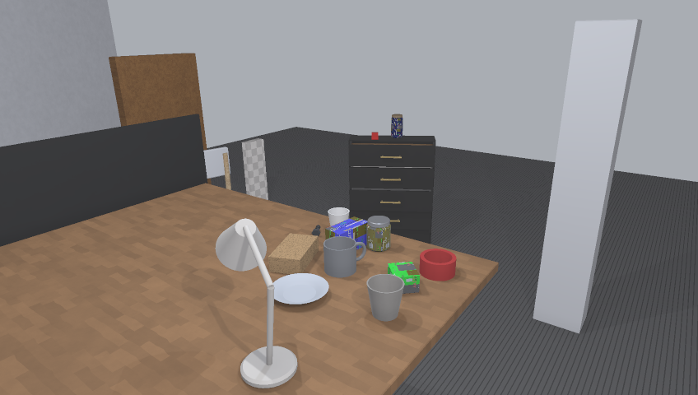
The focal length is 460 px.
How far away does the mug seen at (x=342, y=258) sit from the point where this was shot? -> 1.22 meters.
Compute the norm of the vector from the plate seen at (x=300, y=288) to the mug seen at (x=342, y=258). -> 0.14 meters.
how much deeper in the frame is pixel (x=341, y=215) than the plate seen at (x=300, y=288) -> 0.27 meters.
